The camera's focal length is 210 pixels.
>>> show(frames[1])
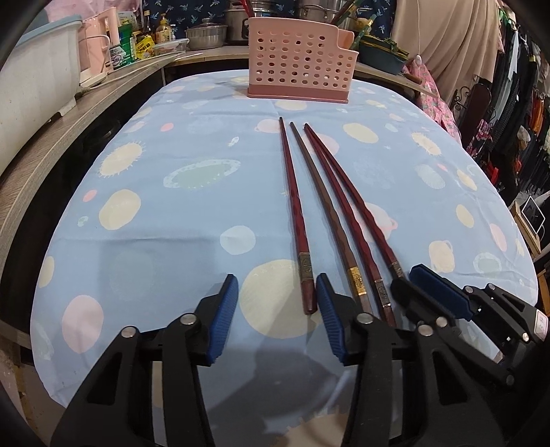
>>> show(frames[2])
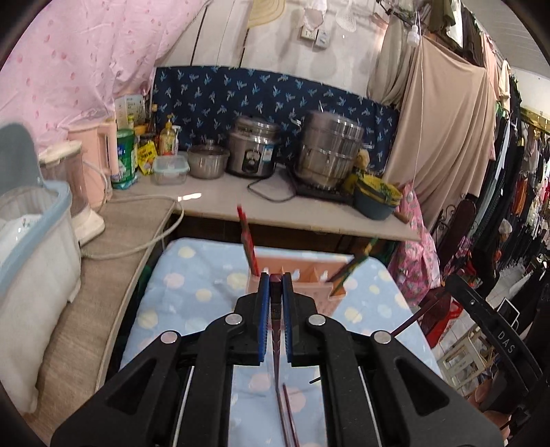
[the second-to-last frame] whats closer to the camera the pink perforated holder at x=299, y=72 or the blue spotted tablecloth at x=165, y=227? The blue spotted tablecloth
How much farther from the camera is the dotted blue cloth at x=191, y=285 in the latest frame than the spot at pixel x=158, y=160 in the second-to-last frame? 24.0 centimeters
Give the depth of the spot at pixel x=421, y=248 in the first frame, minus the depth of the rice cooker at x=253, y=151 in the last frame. -70.7 centimeters
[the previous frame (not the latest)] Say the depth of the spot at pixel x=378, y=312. 11.7 centimeters
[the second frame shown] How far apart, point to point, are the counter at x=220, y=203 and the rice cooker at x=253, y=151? 29.5 centimeters
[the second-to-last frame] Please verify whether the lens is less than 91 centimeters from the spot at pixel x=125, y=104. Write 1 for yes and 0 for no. 1
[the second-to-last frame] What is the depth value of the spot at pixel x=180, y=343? 6.0 centimeters
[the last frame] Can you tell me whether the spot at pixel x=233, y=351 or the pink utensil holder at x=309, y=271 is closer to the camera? The spot at pixel x=233, y=351
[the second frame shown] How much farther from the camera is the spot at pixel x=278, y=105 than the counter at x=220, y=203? 30.0 centimeters
